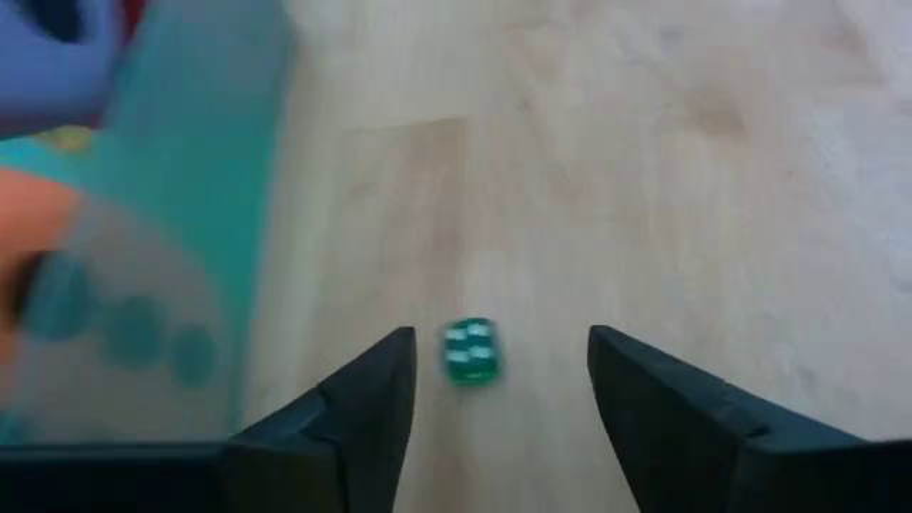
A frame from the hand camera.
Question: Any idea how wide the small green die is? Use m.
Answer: 0.015 m

